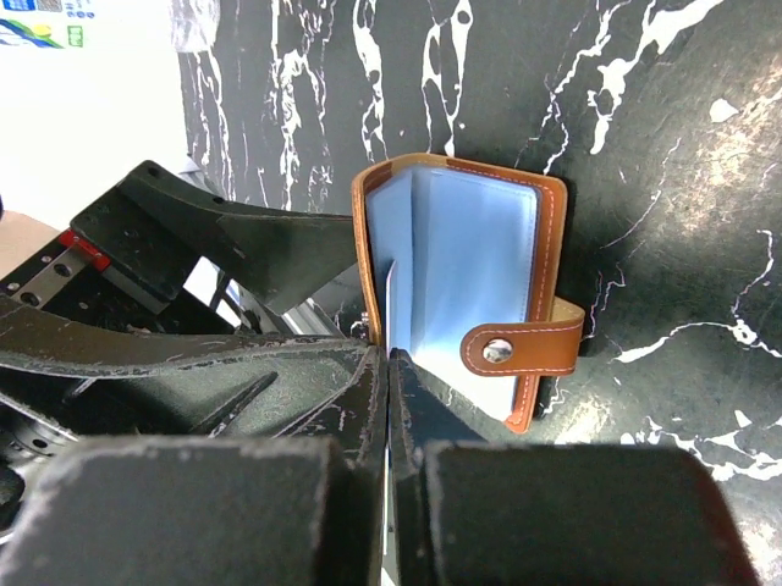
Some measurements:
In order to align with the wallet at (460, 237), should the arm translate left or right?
Right

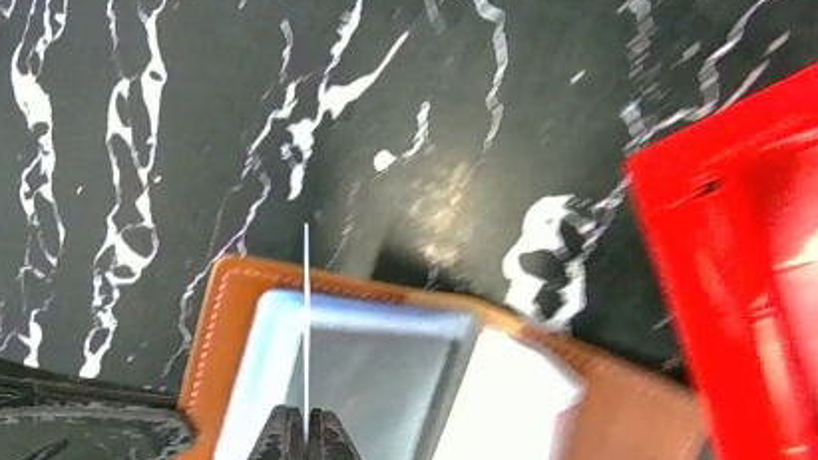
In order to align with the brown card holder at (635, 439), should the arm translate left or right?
Right

